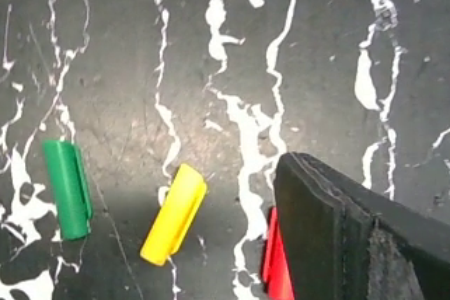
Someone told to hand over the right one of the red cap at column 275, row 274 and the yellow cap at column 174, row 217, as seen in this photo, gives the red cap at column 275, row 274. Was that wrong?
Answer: No.
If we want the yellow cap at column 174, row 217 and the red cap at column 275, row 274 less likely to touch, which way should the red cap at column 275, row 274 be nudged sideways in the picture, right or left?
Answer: Right.
